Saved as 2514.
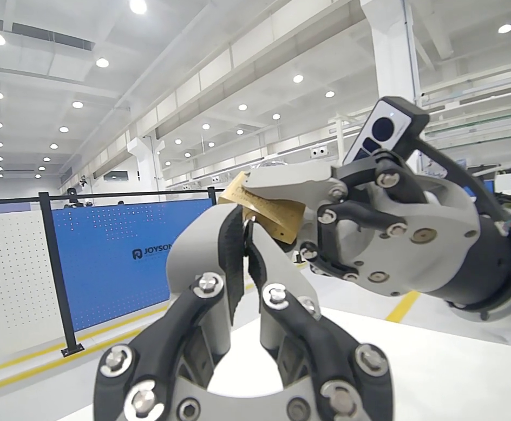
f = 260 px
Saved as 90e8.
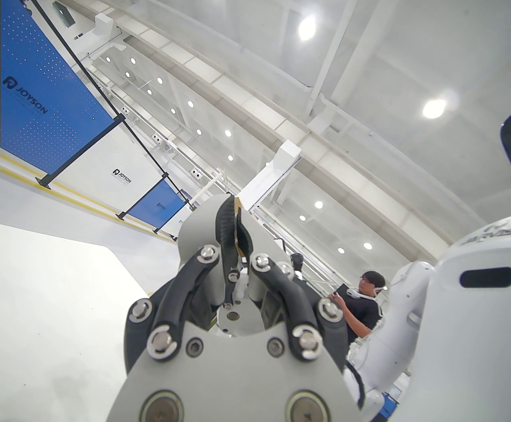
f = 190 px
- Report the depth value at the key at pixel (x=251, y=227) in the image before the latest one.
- Depth: 0.4 feet.
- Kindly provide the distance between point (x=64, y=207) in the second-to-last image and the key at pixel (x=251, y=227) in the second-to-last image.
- About 7.2 feet.
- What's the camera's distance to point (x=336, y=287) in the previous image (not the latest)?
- It's roughly 8.3 feet from the lens.
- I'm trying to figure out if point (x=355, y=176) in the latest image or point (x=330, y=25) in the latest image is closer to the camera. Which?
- Point (x=330, y=25) in the latest image, it seems.
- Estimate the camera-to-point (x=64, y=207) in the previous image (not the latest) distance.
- That's 6.0 feet.
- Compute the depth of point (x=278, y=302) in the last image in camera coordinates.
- Approximately 0.3 feet.
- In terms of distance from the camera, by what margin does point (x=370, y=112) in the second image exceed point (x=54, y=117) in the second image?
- It's 8.1 feet deeper.
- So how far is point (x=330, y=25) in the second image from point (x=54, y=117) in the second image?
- Best guess: 15.2 feet.
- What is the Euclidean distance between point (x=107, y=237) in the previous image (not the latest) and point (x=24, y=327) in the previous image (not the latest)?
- Looks like 2.6 feet.
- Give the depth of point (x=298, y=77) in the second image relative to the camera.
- Around 15.2 feet.
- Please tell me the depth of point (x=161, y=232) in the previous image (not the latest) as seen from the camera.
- Roughly 7.7 feet from the viewpoint.
